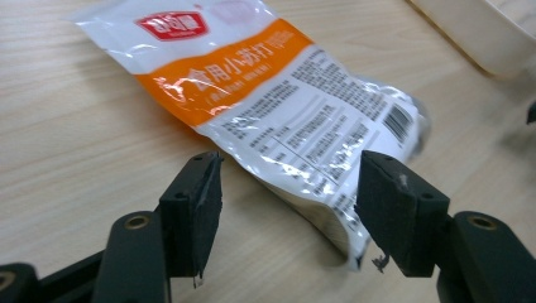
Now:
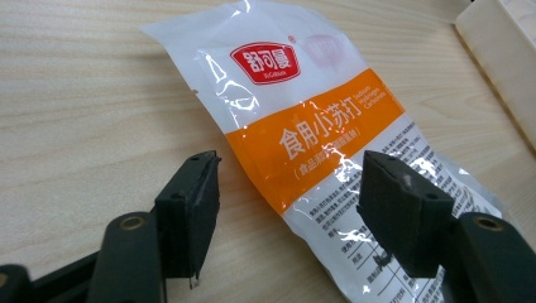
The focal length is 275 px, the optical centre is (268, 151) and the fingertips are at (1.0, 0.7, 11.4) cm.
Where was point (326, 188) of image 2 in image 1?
[239, 108]
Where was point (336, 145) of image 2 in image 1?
[247, 78]
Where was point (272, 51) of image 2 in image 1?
[178, 17]
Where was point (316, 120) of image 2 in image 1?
[227, 63]
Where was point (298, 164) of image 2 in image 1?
[209, 94]
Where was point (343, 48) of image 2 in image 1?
[254, 8]
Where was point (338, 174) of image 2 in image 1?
[248, 98]
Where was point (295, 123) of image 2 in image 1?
[204, 65]
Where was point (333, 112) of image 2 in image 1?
[243, 55]
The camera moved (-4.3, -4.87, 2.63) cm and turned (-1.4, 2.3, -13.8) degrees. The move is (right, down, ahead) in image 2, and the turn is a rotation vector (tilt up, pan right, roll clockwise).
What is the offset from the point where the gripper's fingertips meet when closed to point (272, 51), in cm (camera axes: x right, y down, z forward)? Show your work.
Same point in image 1: (178, 17)
Lens distortion: small
Without the rotation = (178, 17) rotated by (1.4, -2.3, 13.8) degrees = (201, -12)
Disparity in x = 201 - 272 = -71 px
Pixels from centre = 201 - 268 = -67 px
Depth = (focal length * move right - pixels from centre * move ahead) / disparity = (275 * (-4.3) - (-67) * 2.63) / (-71) = (-1182.5 - (-176.21)) / (-71) = -1006.29 / (-71) = 14.2 cm
Right of the camera = (x - centre x) * depth / focal length = (272 - 268) * 14.2 / 275 = 0.2 cm
Down from the camera = (y - centre y) * depth / focal length = (51 - 151) * 14.2 / 275 = -5.2 cm
From the fingertips = (right, down, depth) - fingertips = (0.2, -5.2, 14.2) - (1.0, 0.7, 11.4) = (-0.8, -5.9, 2.8) cm
Would closing now pinch that exact spot? no
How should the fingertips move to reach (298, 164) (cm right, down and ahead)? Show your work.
Same point in image 1: (209, 94)
Lens distortion: small
Without the rotation = (209, 94) rotated by (1.4, -2.3, 13.8) degrees = (213, 73)
Disparity in y = 73 - 164 = -91 px
Pixels from centre = 73 - 151 = -78 px
Depth = (focal length * move down - pixels from centre * move ahead) / disparity = (275 * (-4.87) - (-78) * 2.63) / (-91) = (-1339.25 - (-205.14)) / (-91) = -1134.11 / (-91) = 12.5 cm
Right of the camera = (x - centre x) * depth / focal length = (298 - 268) * 12.5 / 275 = 1.4 cm
Down from the camera = (y - centre y) * depth / focal length = (164 - 151) * 12.5 / 275 = 0.6 cm
From the fingertips = (right, down, depth) - fingertips = (1.4, 0.6, 12.5) - (1.0, 0.7, 11.4) = (0.4, -0.1, 1.1) cm
Would closing now pinch that exact spot? maybe
